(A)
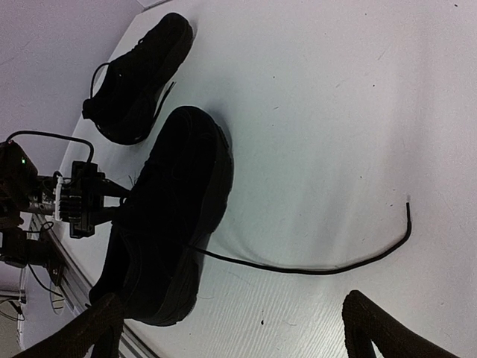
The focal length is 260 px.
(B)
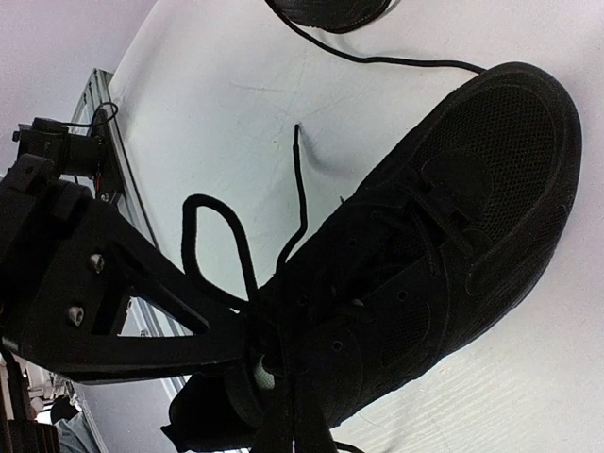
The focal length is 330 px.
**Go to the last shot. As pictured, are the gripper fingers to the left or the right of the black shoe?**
Left

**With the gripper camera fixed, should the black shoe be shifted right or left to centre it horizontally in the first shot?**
Right

